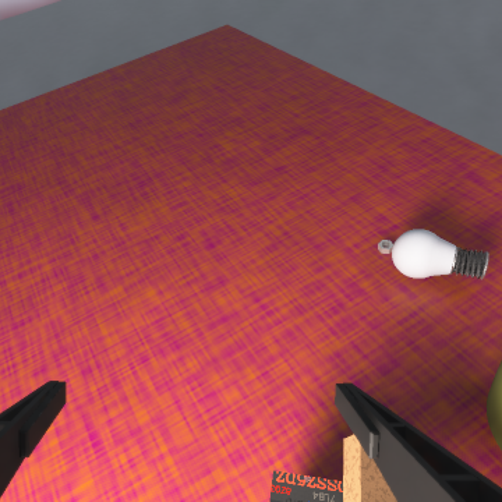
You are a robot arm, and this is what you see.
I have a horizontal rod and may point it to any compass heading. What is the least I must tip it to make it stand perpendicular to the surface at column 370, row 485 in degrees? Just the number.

56

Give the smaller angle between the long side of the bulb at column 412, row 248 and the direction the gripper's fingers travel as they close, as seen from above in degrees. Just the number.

25

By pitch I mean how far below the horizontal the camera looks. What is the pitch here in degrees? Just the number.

45

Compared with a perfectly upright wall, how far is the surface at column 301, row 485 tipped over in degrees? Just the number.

90

